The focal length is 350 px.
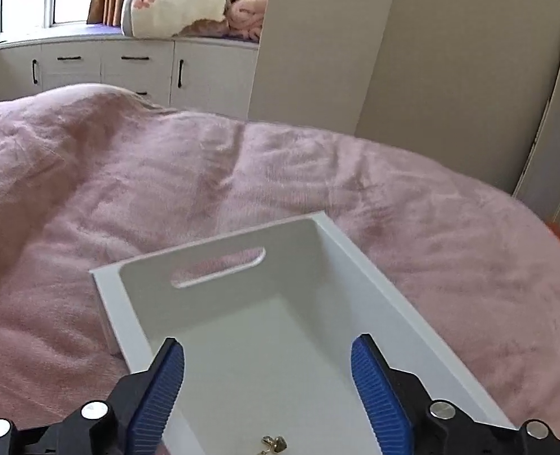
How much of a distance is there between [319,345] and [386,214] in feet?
0.826

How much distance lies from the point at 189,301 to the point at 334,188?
31.9 centimetres

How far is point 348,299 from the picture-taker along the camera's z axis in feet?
0.859

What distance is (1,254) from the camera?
10.21 inches

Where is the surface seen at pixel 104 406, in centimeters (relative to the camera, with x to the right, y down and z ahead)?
(-4.2, 4.2, 6.7)

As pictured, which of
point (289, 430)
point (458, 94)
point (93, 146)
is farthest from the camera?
point (458, 94)

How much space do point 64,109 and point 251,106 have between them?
0.761 metres

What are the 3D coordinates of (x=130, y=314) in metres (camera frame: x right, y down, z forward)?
(-0.080, 0.046, 0.170)

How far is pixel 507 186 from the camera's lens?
1365mm

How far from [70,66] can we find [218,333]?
5.342ft

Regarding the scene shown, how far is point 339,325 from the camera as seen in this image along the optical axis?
276 mm

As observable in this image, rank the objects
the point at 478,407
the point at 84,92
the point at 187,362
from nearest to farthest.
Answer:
1. the point at 478,407
2. the point at 187,362
3. the point at 84,92

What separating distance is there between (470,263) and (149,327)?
0.414 m

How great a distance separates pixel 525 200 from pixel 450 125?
1.870 feet

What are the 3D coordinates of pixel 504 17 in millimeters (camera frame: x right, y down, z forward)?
(846, -808, 921)

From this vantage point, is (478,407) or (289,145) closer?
(478,407)

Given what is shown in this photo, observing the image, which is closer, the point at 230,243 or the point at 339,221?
the point at 230,243

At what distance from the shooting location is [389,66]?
1053 mm

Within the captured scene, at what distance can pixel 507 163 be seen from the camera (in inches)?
51.08

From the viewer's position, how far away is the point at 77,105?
47.1 cm

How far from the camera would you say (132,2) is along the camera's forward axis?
1.145 m

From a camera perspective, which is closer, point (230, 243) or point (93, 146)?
point (230, 243)

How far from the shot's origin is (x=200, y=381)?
246 millimetres
